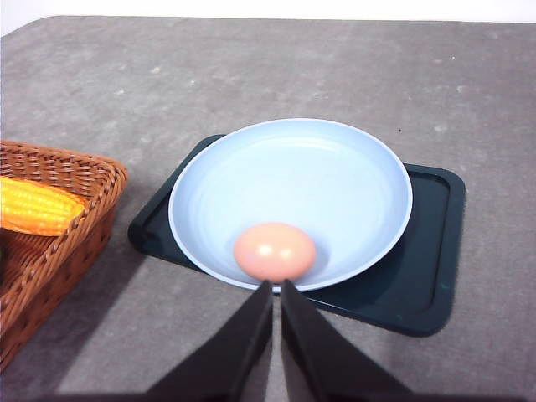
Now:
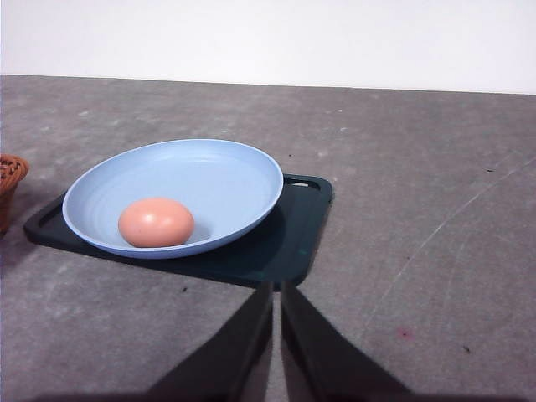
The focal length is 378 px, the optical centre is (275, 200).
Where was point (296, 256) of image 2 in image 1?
[437, 291]
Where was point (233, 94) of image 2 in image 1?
[315, 35]
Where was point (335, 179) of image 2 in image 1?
[463, 169]
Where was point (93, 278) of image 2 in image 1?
[210, 303]
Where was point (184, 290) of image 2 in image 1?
hidden
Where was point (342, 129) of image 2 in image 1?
[459, 88]
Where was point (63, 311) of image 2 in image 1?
[188, 346]
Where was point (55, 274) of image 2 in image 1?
[171, 296]
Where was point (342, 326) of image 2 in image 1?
[503, 392]
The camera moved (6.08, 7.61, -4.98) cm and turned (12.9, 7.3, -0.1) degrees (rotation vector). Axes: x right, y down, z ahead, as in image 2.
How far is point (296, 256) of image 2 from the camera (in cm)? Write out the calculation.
Match in image 1: (437, 291)
Lens distortion: small
Without the rotation = (437, 291) rotated by (-12.9, -7.3, 0.1) degrees = (393, 381)
Shift in y = 381 - 256 = 125 px
Pixels from centre = 381 - 200 = 181 px
Depth = (focal length · move down - pixels from centre · move ahead) / shift = (378 · 7.61 - 181 · (-4.98)) / 125 = (2876.58 - (-901.38)) / 125 = 3777.96 / 125 = 30.2 cm
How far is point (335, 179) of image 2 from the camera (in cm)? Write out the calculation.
Match in image 1: (463, 169)
Lens distortion: small
Without the rotation = (463, 169) rotated by (-12.9, -7.3, 0.1) degrees = (407, 254)
Shift in y = 254 - 179 = 75 px
Pixels from centre = 254 - 200 = 54 px
Depth = (focal length · move down - pixels from centre · move ahead) / shift = (378 · 7.61 - 54 · (-4.98)) / 75 = (2876.58 - (-268.92)) / 75 = 3145.5 / 75 = 41.9 cm
